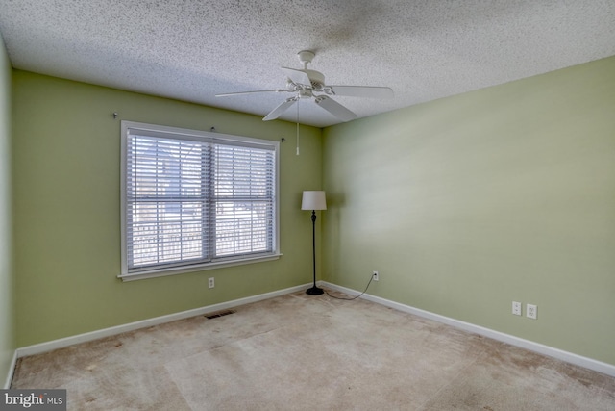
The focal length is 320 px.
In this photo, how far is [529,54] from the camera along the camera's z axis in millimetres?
2438

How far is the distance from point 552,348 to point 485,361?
0.64m

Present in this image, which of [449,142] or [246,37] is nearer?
[246,37]

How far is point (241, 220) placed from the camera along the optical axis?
416 centimetres

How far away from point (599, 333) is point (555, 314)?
29 cm

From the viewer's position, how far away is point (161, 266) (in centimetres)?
350

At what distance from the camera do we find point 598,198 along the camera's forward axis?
8.37 ft

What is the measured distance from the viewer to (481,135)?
3.21 m

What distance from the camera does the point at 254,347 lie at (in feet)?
9.59

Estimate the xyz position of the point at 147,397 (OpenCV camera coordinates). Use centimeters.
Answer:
(-110, 132, 219)

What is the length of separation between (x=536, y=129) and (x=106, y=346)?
14.4ft

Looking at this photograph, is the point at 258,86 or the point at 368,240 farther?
the point at 368,240

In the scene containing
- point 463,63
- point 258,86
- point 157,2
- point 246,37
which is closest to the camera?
point 157,2

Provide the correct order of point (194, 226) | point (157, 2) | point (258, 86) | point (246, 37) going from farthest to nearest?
1. point (194, 226)
2. point (258, 86)
3. point (246, 37)
4. point (157, 2)

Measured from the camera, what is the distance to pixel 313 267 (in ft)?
15.8

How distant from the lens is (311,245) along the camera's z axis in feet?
16.2

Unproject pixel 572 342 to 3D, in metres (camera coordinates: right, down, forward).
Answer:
(2.24, 1.15, 2.68)

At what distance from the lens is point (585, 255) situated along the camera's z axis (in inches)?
103

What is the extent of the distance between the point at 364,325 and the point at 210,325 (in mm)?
1665

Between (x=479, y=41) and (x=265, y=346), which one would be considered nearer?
(x=479, y=41)

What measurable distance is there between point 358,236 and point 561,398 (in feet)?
8.76

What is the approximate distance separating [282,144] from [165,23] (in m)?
2.55

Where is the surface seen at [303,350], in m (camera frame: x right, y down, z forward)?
(-0.04, 1.31, 2.87)
